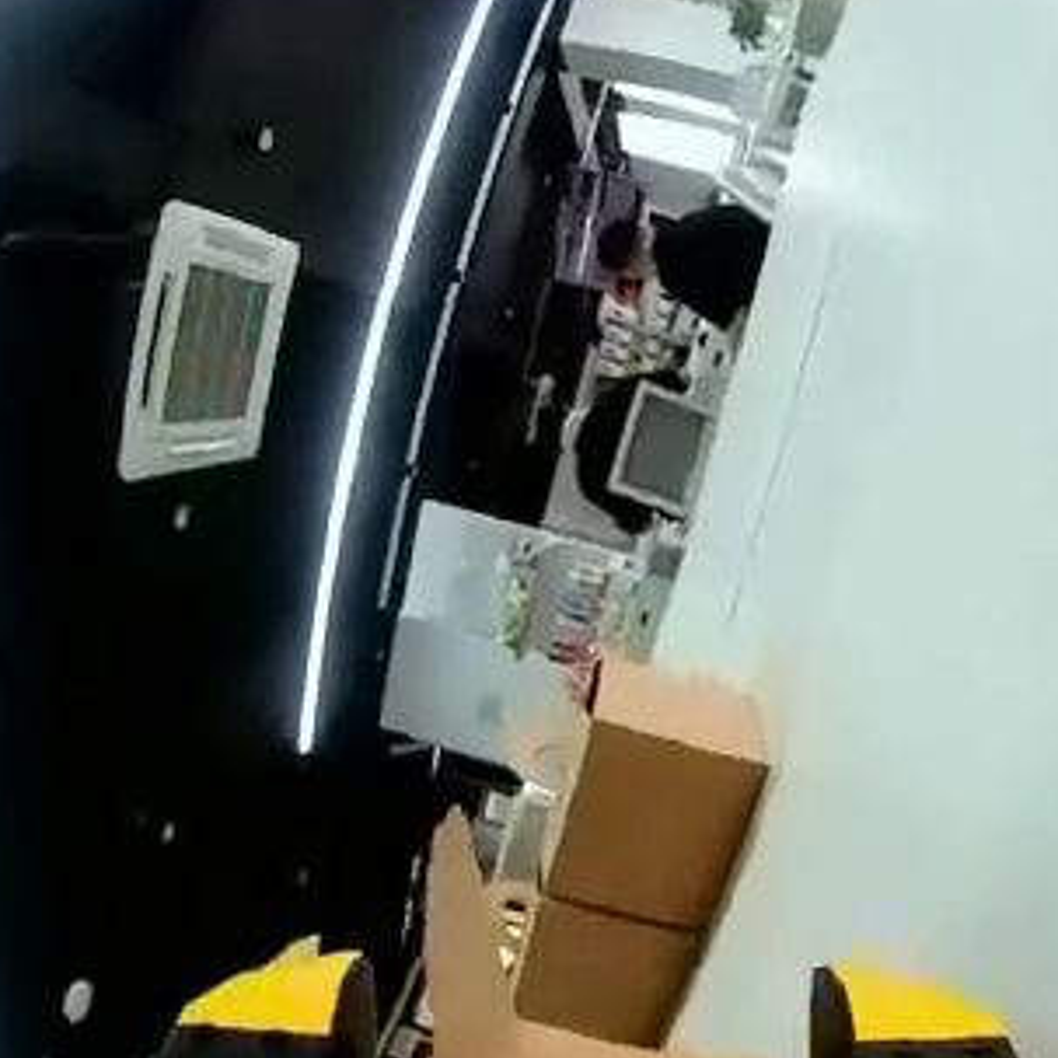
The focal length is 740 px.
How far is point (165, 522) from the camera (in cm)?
248.3
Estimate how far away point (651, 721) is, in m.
0.315
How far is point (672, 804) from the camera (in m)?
0.311
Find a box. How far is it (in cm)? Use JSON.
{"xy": [668, 769], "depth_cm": 30.8}
